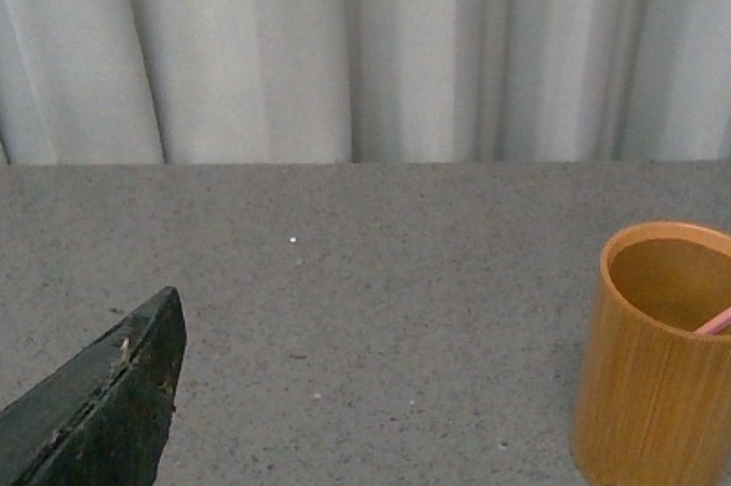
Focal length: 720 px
Forward gap along the tool axis between gripper tips and the round orange-brown wooden holder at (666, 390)? Tell me briefly. -> Approx. 0.149 metres.
How far is the round orange-brown wooden holder from the tool's pointing line, up or down, in the wrist camera image? Tell me briefly. -> About 0.188 metres down.
Which way is the round orange-brown wooden holder from the fingertips, left or right, and how far? Tell me briefly. -> 0.108 metres right.
